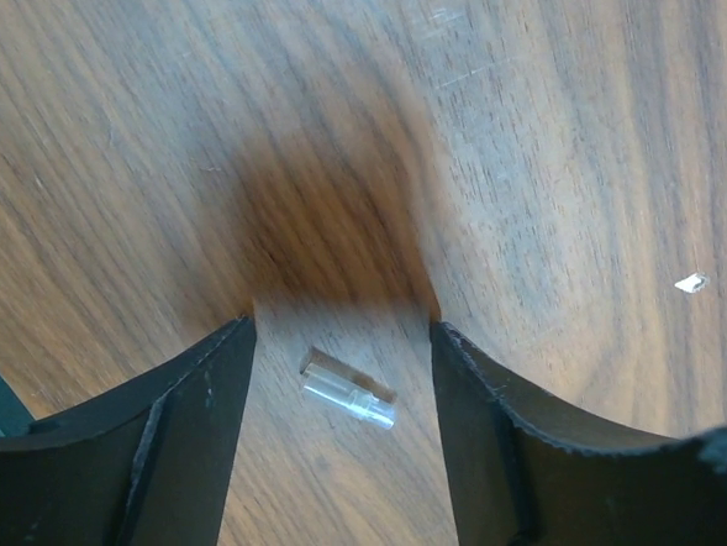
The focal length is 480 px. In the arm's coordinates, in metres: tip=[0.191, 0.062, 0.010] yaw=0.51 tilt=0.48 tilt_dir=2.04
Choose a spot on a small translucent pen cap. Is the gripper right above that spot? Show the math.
Small translucent pen cap: at (325, 384)
Where the gripper would land: (340, 325)
Gap right in the picture: about -0.005 m
Gap up in the picture: about -0.023 m
Picture right, in the arm's axes = (cos(yaw), sin(yaw)) = (cos(0.51), sin(0.51)) = (0.873, 0.488)
Picture up, in the arm's axes = (-sin(yaw), cos(yaw)) = (-0.488, 0.873)
Move = gap right * picture right + gap up * picture up = -0.005 * (0.873, 0.488) + (-0.023) * (-0.488, 0.873) = (0.007, -0.023) m
Goal = tip + move = (0.191, 0.062) + (0.007, -0.023) = (0.198, 0.039) m
Distance to move = sqrt(0.007^2 + (-0.023)^2) = 0.024 m
Lined up (within 0.02 m)? 0.024 >= 0.02, so no
